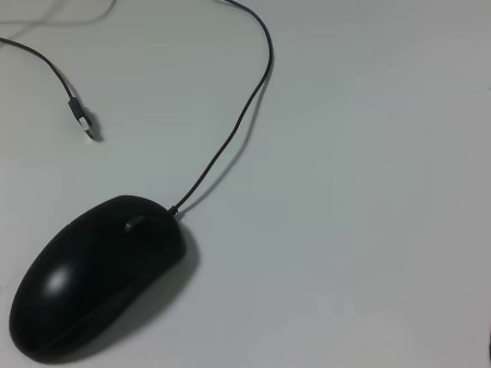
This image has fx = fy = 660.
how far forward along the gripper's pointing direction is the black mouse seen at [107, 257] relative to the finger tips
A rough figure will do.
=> 0.22 meters
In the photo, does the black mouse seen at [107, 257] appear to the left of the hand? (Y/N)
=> Y
